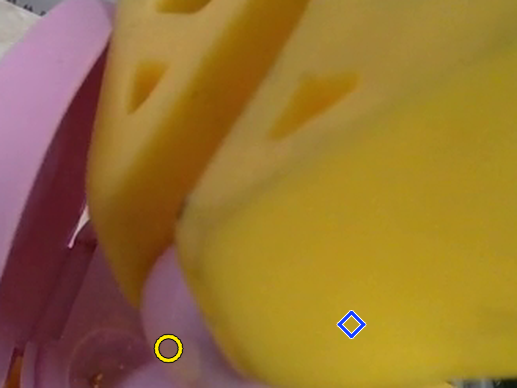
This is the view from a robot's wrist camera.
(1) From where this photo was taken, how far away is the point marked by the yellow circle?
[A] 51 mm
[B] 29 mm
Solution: A
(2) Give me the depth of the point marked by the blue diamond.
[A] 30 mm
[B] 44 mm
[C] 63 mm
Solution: B
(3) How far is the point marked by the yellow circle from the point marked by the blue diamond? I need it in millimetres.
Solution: 16 mm
